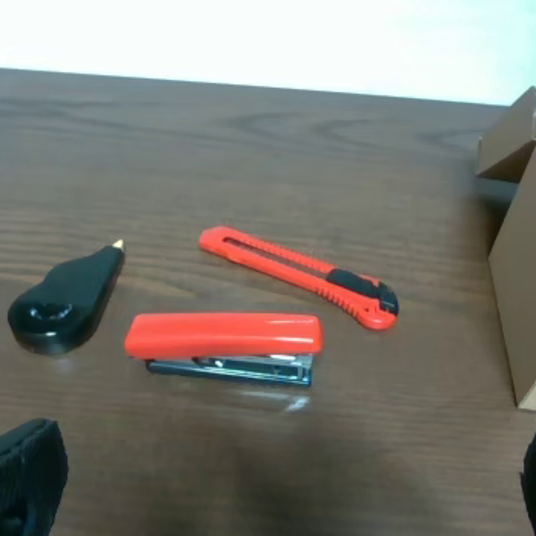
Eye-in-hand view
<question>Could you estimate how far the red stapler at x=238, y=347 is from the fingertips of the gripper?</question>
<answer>163 millimetres</answer>
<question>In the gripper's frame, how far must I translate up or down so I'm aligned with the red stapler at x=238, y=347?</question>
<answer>down by 74 millimetres</answer>
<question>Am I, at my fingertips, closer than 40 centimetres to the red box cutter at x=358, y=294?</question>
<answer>yes</answer>
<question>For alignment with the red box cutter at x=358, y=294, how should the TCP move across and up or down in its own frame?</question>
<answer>right by 42 millimetres, down by 79 millimetres</answer>
